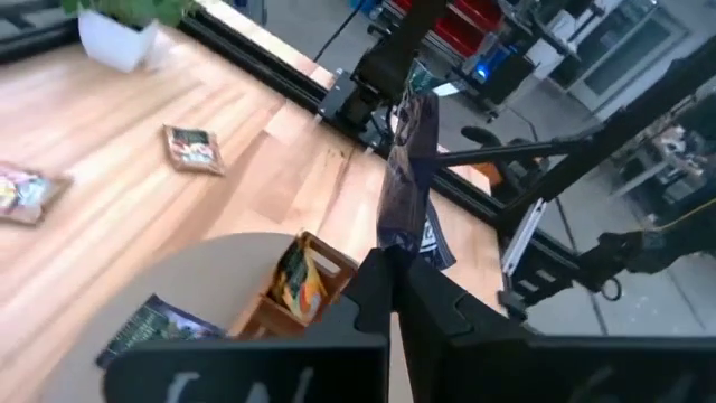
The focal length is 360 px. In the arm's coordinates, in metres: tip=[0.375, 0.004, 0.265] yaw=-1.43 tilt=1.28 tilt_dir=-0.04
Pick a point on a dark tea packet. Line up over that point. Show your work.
Dark tea packet: pixel (408, 168)
Going straight down, the gripper lands at: (394, 268)
Offset right in the picture ≈ -0.011 m (measured parallel to the ground, though from here the point appears right of the landing spot)
Offset up in the picture ≈ 0.013 m
Picture right, in the arm's axes = (cos(yaw), sin(yaw)) = (cos(-1.43), sin(-1.43)) = (0.140, -0.990)
Picture up, in the arm's axes = (-sin(yaw), cos(yaw)) = (0.990, 0.140)
Move = offset right · picture right + offset up · picture up = -0.011 · (0.140, -0.990) + 0.013 · (0.990, 0.140) = (0.011, 0.013) m
New position = tip + move = (0.375, 0.004) + (0.011, 0.013) = (0.386, 0.017) m
Length of the move = √(0.011² + 0.013²) = 0.017 m
Already lined up (within 0.02 m)? 0.017 < 0.02, so yes
